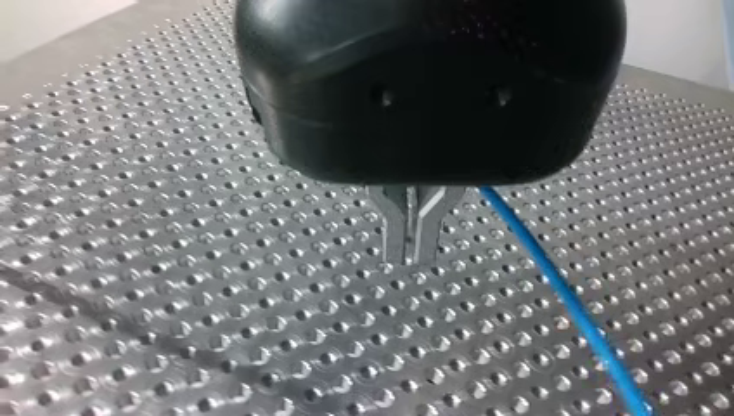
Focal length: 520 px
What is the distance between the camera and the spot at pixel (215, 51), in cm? 48.1 centimetres
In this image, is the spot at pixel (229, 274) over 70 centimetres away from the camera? No
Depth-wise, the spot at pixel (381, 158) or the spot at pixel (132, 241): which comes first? The spot at pixel (381, 158)
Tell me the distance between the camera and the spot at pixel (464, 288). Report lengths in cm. 29.9 centimetres
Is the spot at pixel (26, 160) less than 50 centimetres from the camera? Yes
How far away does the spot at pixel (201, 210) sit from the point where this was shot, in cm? 31.5 centimetres
